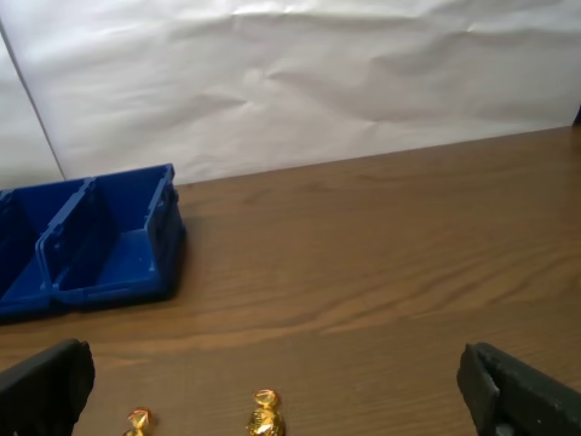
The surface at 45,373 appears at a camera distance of 0.077 m.
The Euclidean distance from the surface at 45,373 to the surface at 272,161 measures 0.547 m.
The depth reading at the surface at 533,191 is 0.478 m.
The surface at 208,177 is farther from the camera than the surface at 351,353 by 0.310 m.
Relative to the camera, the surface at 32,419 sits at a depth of 0.074 m.
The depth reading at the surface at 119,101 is 0.538 m.
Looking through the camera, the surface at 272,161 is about 0.611 m away.
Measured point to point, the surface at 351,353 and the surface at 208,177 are 0.391 m apart.
